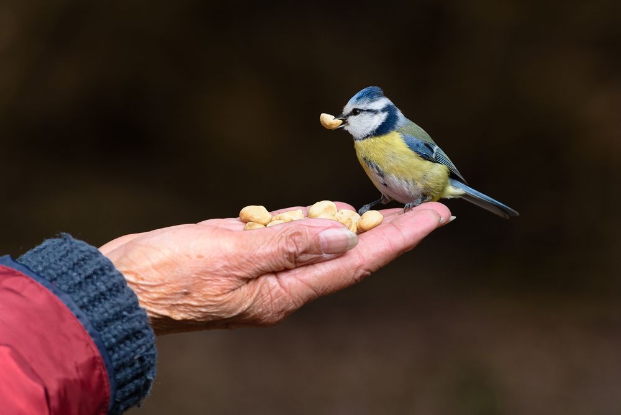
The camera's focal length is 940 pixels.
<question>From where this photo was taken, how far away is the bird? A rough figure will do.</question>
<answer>50 centimetres</answer>
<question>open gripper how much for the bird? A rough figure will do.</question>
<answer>6 centimetres</answer>
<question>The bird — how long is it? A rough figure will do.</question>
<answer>11 centimetres</answer>
